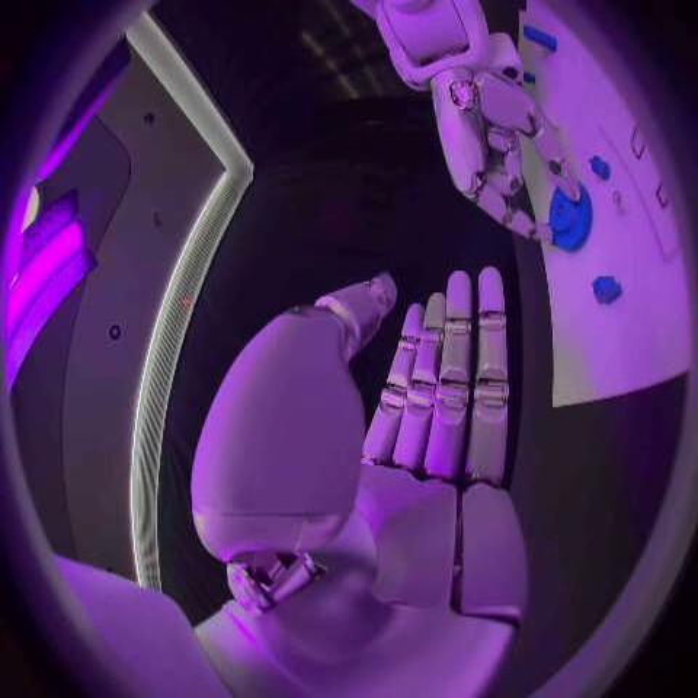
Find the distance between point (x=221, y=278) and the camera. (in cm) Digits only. 105.6
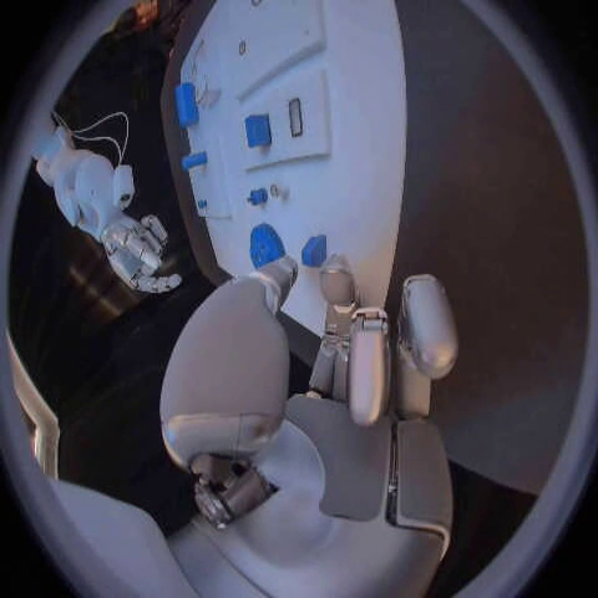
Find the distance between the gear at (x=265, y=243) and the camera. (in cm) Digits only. 18.4
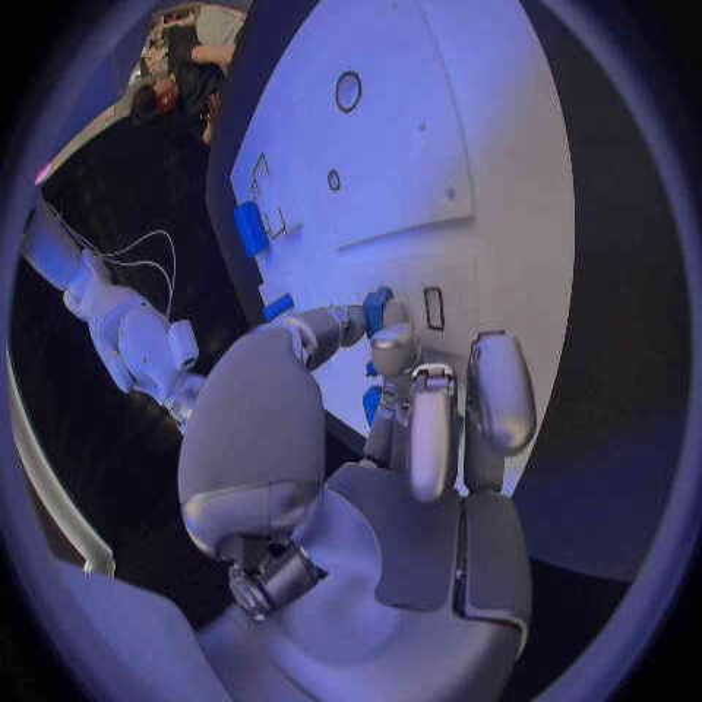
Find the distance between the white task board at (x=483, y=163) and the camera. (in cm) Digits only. 6.6
